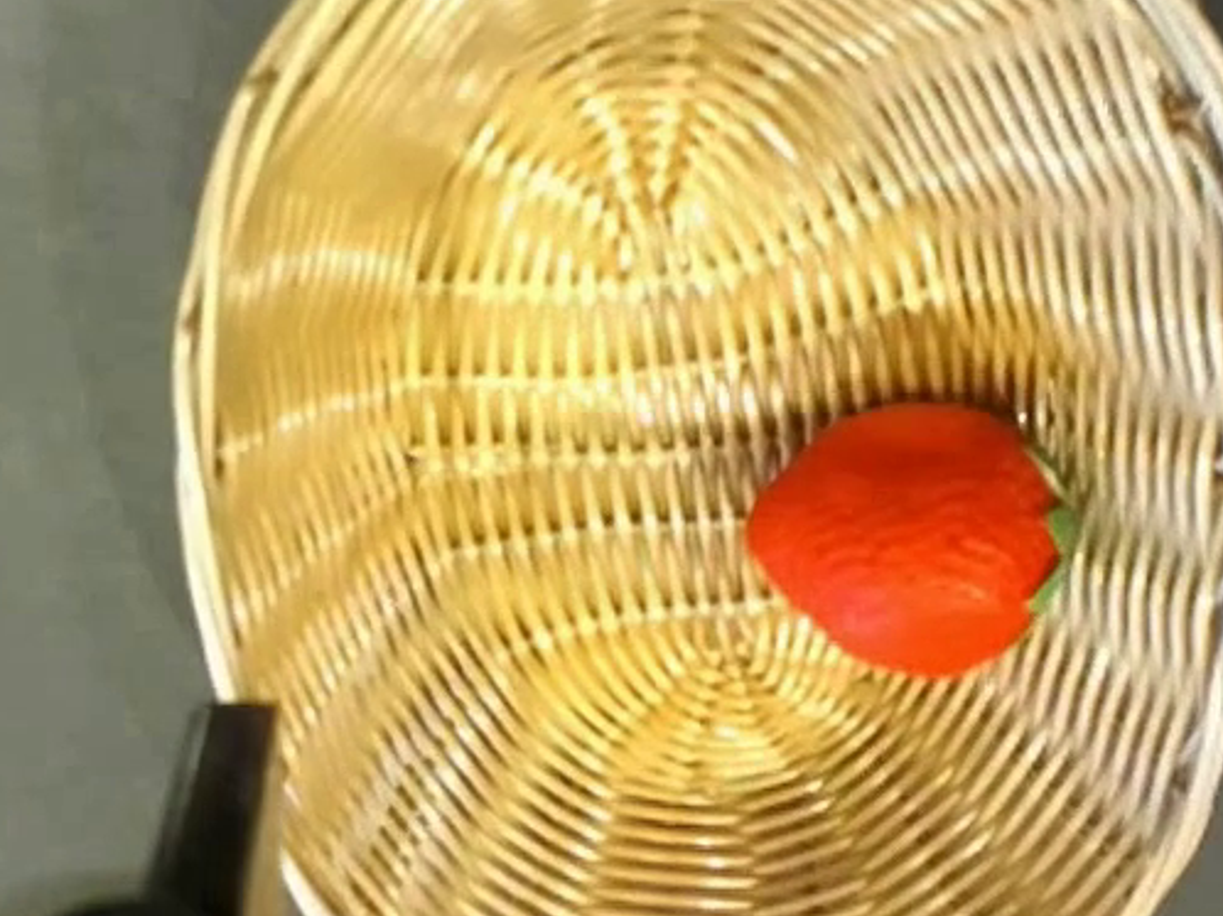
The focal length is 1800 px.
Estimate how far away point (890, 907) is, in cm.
33.4
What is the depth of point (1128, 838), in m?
0.307
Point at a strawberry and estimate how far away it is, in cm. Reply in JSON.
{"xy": [914, 519], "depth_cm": 28.0}
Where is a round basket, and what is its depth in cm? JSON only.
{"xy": [740, 138], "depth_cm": 28.8}
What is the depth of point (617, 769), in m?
0.347
